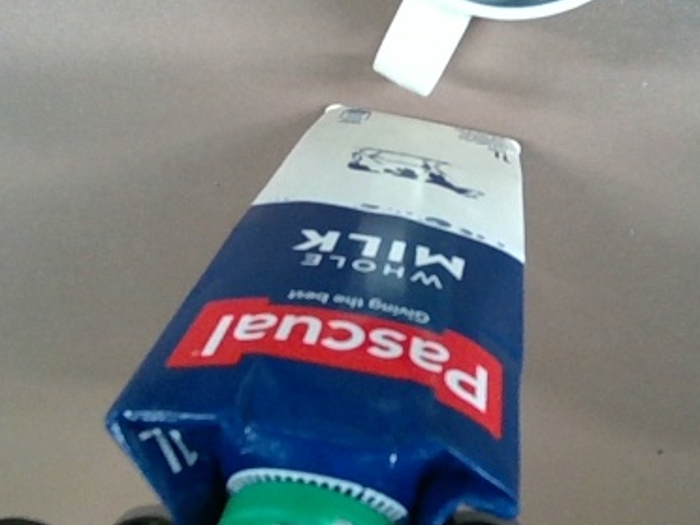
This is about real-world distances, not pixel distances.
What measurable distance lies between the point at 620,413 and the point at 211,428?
0.241m

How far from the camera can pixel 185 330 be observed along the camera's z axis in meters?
0.133

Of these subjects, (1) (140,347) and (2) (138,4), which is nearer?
(2) (138,4)

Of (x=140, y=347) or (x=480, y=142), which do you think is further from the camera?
(x=140, y=347)

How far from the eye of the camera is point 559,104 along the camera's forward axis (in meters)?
0.270

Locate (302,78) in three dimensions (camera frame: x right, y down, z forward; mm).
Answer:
(-18, -71, 279)

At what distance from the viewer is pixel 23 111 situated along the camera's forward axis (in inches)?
11.73

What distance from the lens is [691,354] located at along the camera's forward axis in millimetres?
296

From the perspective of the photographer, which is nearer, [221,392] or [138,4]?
[221,392]

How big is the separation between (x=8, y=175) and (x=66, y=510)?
16.4 cm

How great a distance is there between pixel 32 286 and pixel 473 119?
0.202 m

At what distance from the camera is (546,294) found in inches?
11.62

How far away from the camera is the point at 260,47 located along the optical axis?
0.911ft

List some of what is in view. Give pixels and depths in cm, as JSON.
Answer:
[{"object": "milk", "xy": [354, 352], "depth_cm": 12.4}]

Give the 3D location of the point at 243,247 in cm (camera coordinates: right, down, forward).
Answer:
(-2.3, -0.3, 15.8)

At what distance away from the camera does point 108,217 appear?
0.308m

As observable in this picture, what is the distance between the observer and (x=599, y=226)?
28.3cm

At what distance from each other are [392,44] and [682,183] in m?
0.146
